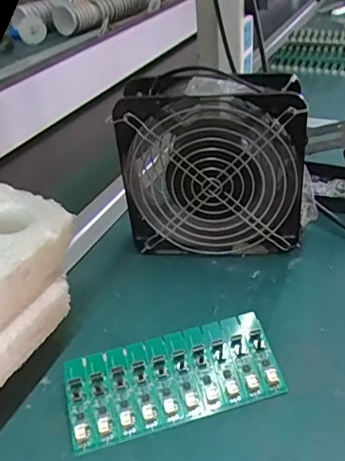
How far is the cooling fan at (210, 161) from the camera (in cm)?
42.0
